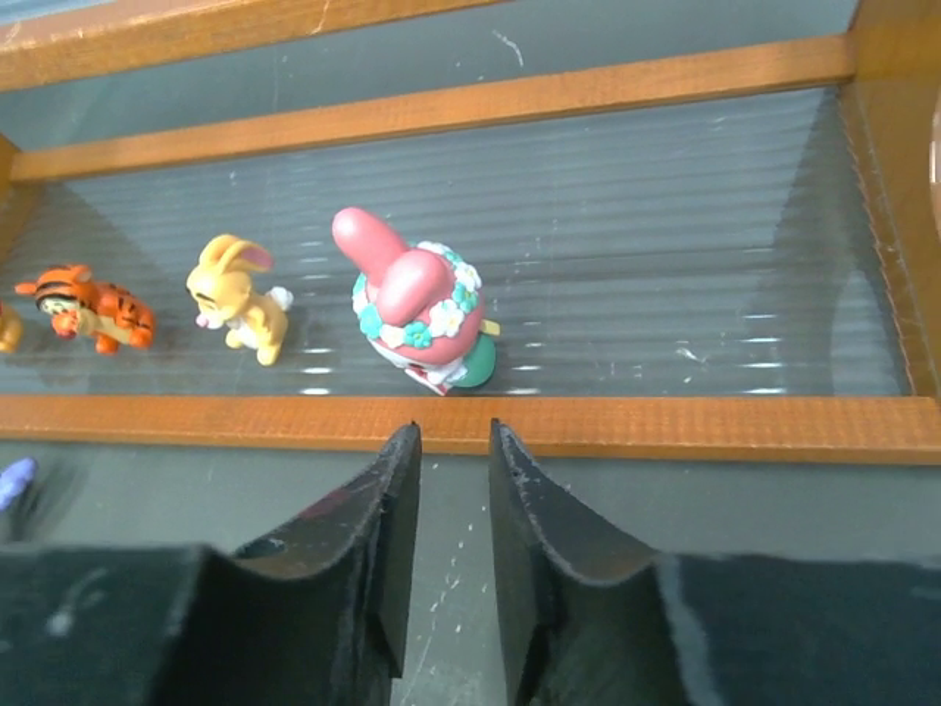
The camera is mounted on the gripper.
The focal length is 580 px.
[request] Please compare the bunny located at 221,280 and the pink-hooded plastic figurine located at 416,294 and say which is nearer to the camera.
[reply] the pink-hooded plastic figurine
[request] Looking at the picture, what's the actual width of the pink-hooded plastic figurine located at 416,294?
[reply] approx. 4.0 cm
